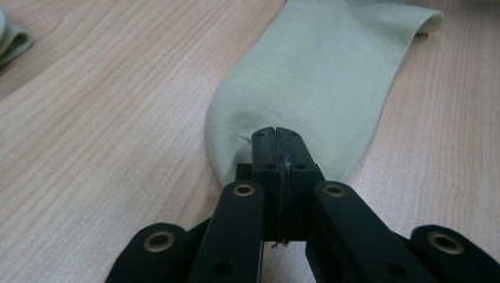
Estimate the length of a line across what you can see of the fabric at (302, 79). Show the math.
True span ≈ 7.5 cm
Opposite edges: (252, 49), (376, 124)
Apparent span = sqrt((376 - 252)^2 + (124 - 49)^2) = 145 px
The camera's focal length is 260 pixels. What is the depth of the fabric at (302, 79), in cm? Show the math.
Depth = focal length * true span / apparent span = 260 * 7.5 / 145 = 13.4 cm
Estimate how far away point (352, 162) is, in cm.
10.3
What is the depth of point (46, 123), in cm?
11.6
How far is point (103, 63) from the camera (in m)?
0.136
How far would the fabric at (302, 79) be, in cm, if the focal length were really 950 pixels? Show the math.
Depth = focal length * true span / apparent span = 950 * 7.5 / 145 = 49.1 cm
